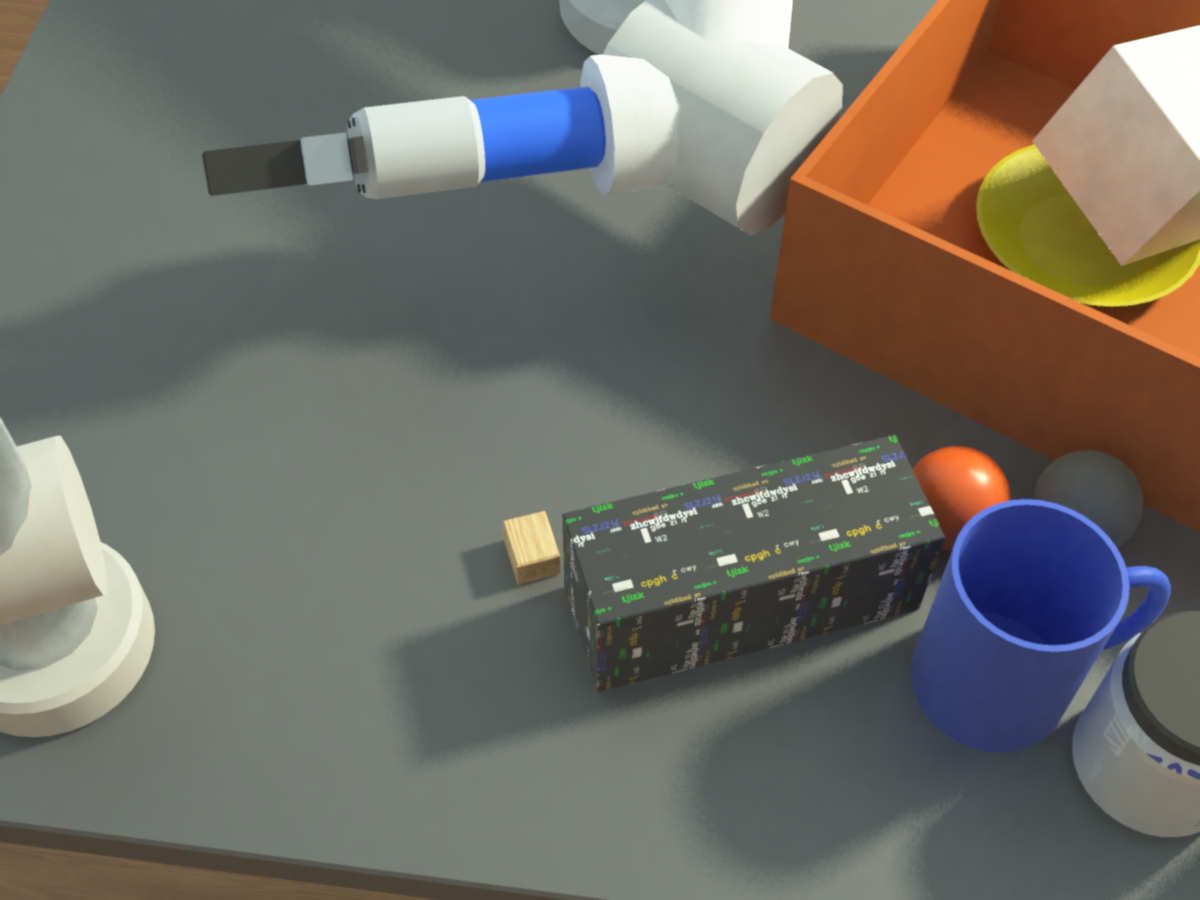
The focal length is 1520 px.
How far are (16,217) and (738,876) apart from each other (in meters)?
0.617

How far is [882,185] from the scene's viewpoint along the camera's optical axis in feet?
3.267

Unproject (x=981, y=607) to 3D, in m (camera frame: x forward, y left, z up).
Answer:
(0.810, -0.203, -0.084)

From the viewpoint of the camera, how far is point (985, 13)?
39.97 inches

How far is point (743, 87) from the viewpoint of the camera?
82.5 cm

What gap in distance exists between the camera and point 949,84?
1023mm

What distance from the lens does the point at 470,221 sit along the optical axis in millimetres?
980

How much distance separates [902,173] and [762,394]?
0.207 metres

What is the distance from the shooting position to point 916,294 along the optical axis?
2.770 ft

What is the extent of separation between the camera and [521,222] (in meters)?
0.980

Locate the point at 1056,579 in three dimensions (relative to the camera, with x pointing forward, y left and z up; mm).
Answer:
(765, -229, -65)

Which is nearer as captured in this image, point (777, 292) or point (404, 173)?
point (404, 173)

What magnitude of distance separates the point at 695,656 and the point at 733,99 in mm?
300

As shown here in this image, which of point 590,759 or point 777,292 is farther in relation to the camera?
point 777,292

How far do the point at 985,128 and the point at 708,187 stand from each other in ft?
0.916

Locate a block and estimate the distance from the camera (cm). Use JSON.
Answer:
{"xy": [531, 547], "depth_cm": 81.7}

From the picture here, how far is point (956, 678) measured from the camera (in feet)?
2.417

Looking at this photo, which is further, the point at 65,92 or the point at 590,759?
the point at 65,92
